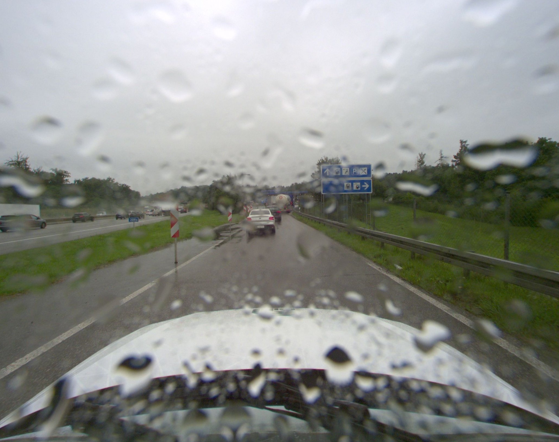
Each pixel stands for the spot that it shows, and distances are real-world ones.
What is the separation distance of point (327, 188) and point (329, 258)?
53.4ft

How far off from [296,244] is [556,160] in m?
90.2

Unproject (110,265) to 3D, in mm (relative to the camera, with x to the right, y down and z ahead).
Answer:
(-5112, 1299, 7861)

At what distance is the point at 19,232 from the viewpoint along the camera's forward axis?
2.95m

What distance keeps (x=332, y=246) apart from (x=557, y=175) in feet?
258

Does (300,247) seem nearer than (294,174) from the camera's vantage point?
Yes

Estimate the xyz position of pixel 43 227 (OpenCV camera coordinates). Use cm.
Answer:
(-284, 7, 308)

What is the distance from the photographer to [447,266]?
20.5 feet

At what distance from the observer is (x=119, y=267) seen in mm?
7315

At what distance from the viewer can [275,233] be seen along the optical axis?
15739 millimetres

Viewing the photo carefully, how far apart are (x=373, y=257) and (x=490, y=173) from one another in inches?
3554

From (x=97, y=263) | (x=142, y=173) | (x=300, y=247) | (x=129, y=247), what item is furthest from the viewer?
(x=129, y=247)

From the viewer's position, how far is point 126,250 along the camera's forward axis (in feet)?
33.3

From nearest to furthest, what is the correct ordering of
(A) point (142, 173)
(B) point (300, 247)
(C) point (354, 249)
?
(A) point (142, 173) < (C) point (354, 249) < (B) point (300, 247)

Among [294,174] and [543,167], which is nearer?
[294,174]

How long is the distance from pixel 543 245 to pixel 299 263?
148ft

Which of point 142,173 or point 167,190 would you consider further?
point 167,190

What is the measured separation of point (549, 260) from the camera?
29912 mm

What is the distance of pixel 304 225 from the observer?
21620 millimetres

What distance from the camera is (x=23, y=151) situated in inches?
117

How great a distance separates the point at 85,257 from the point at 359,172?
2077 cm

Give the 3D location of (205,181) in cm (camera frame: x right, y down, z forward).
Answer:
(-227, -118, 795)

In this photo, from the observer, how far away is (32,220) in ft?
9.84
